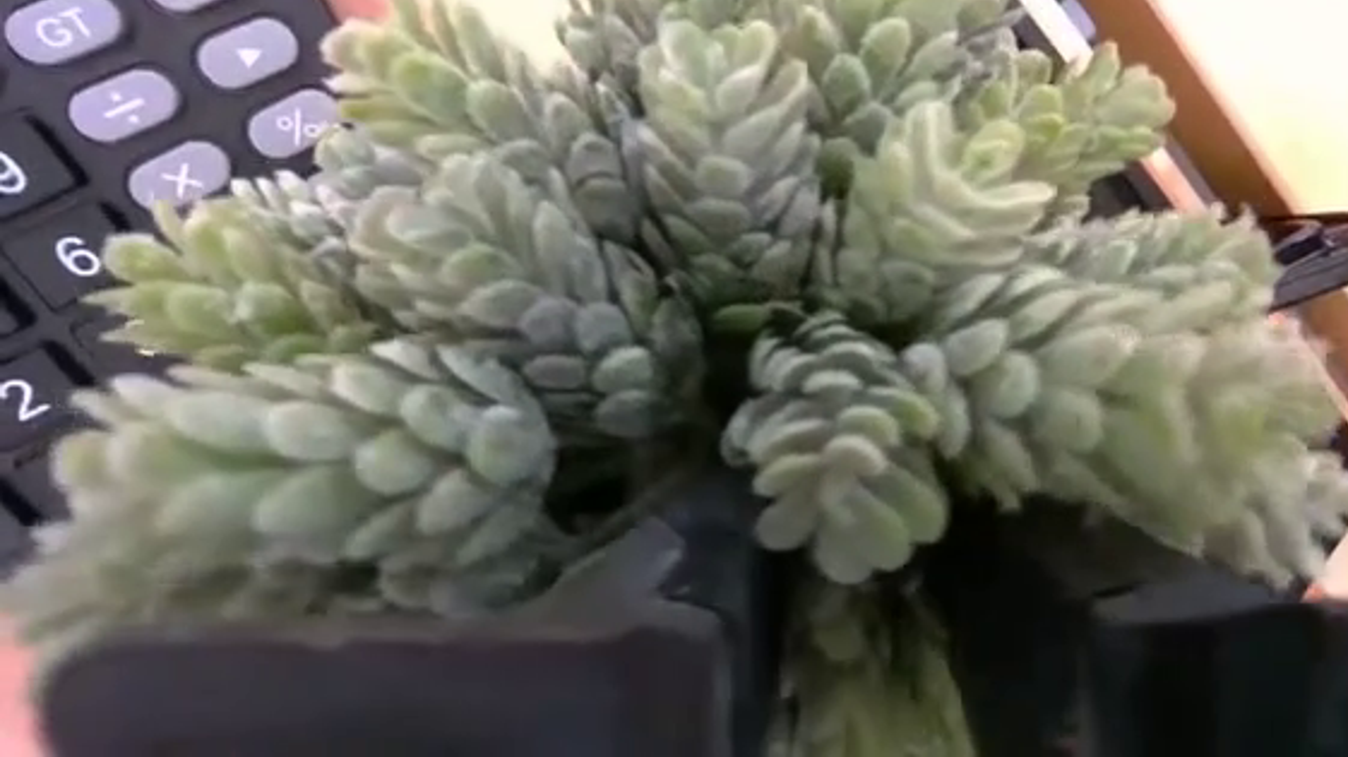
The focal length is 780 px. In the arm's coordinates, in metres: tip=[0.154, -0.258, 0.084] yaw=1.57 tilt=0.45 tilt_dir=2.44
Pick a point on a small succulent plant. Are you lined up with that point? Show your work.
Small succulent plant: at (712, 248)
Where the gripper would land: (711, 388)
Error right in the picture ≈ -0.025 m
Error up in the picture ≈ 0.027 m
Picture right, in the arm's axes = (cos(yaw), sin(yaw)) = (cos(1.57), sin(1.57)) = (0.001, 1.000)
Picture up, in the arm's axes = (-sin(yaw), cos(yaw)) = (-1.000, 0.001)
Move = error right × picture right + error up × picture up = -0.025 × (0.001, 1.000) + 0.027 × (-1.000, 0.001) = (-0.027, -0.025) m
Goal = tip + move = (0.154, -0.258) + (-0.027, -0.025) = (0.127, -0.283) m
Distance to move = √((-0.027)² + (-0.025)²) = 0.037 m
Lined up (within 0.02 m)? 0.037 ≥ 0.02, so no
